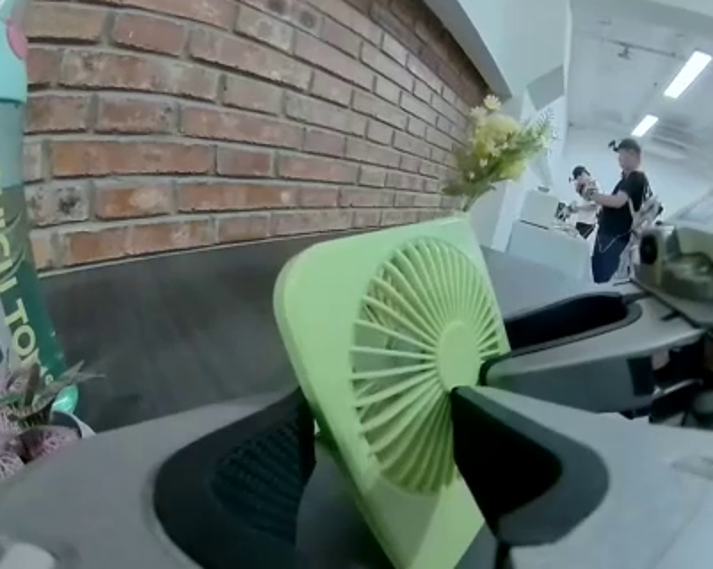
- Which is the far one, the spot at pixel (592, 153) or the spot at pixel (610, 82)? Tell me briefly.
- My answer is the spot at pixel (592, 153).
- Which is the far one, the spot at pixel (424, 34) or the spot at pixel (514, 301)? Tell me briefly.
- My answer is the spot at pixel (424, 34).
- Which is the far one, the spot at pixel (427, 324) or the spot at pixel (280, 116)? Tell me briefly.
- My answer is the spot at pixel (280, 116).
